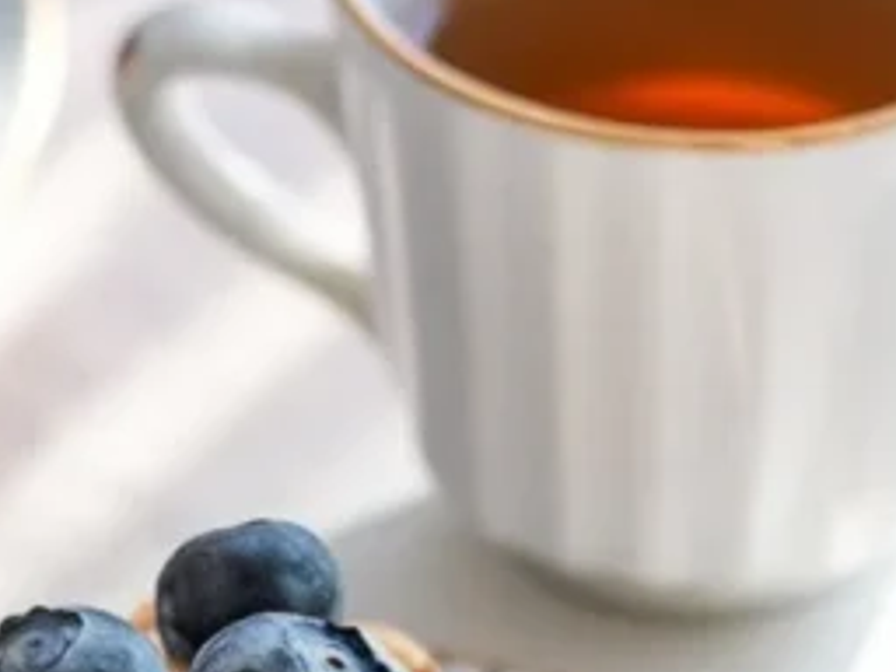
In camera coordinates, the white teacup at pixel (x=663, y=250) has a depth of 47.6 centimetres.
In camera coordinates, pixel (x=467, y=397) has a depth of 49.8 centimetres.
In camera coordinates, the teacup handle at pixel (x=218, y=155) has a depth of 52.0 centimetres.
In camera coordinates, pixel (x=586, y=54) has a depth of 50.6 centimetres.
In camera coordinates, pixel (x=831, y=162) has a depth of 46.8 centimetres.
In camera coordinates, pixel (x=670, y=463) has a depth of 49.3 centimetres.
